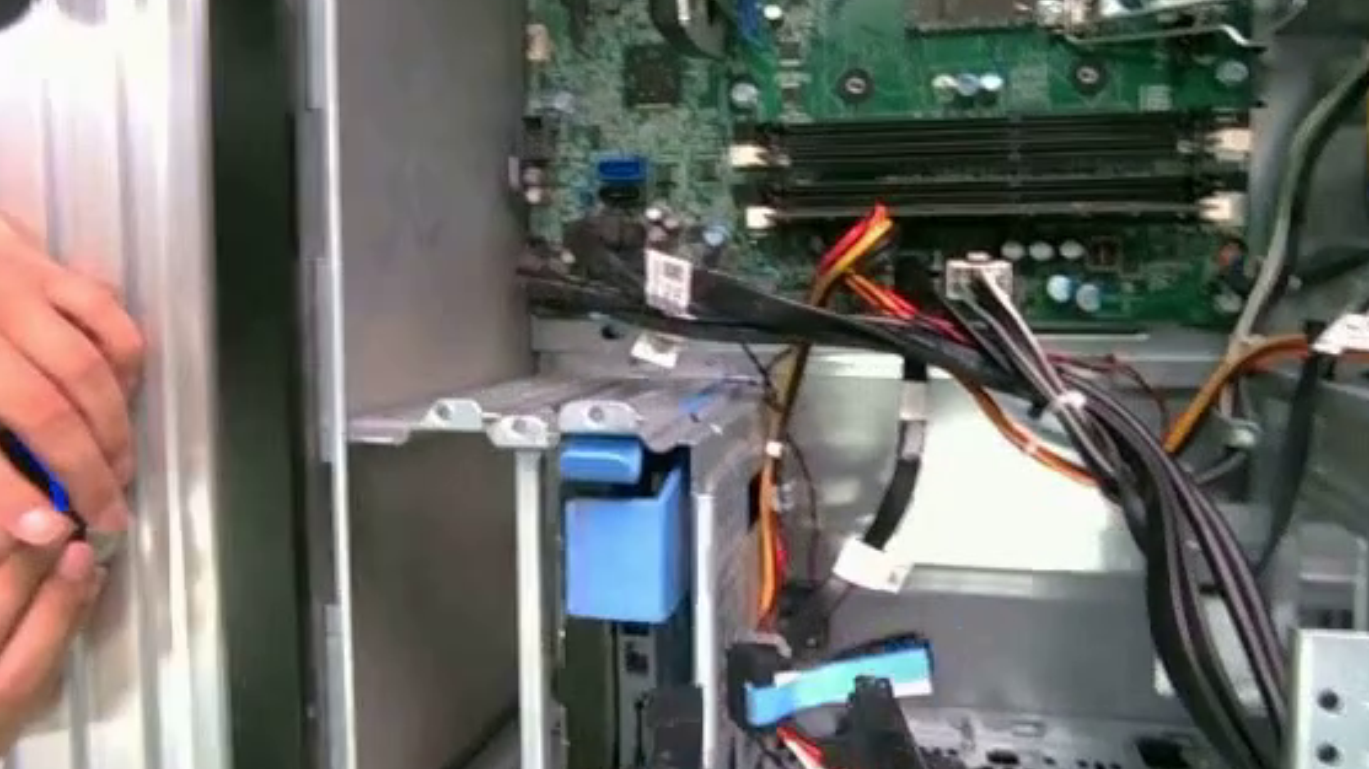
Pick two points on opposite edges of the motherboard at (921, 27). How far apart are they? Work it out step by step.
True size ≈ 23.7 cm
Opposite edges: (529, 27), (1252, 27)
Size in pixels = 1252 - 529 = 723 px
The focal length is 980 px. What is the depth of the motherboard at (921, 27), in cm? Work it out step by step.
Depth = focal length · true size / size in pixels = 980 · 23.7 / 723 = 32.1 cm
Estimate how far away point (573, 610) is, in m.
0.21
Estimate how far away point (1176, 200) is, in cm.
30.1
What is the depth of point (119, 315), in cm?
41.6
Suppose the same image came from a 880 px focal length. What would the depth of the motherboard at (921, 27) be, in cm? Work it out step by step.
Depth = focal length · true size / size in pixels = 880 · 23.7 / 723 = 28.8 cm
